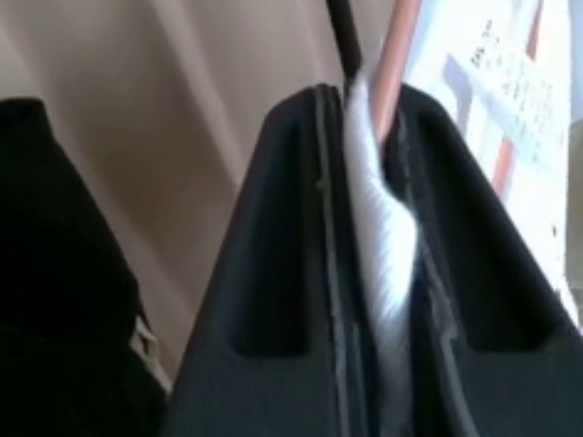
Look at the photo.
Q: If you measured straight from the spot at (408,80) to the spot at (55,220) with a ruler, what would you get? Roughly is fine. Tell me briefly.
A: Estimated: 0.42 metres.
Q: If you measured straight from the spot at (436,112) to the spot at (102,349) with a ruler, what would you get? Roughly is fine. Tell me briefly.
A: Estimated: 0.37 metres.
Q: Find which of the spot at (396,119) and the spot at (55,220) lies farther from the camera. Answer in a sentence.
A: The farther one is the spot at (55,220).
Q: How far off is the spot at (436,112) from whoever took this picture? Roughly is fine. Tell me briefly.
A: Roughly 0.11 metres from the viewpoint.
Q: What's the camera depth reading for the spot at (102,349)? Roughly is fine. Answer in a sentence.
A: Its depth is about 0.45 metres.
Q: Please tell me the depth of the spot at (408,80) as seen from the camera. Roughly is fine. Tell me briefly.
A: Roughly 0.12 metres.
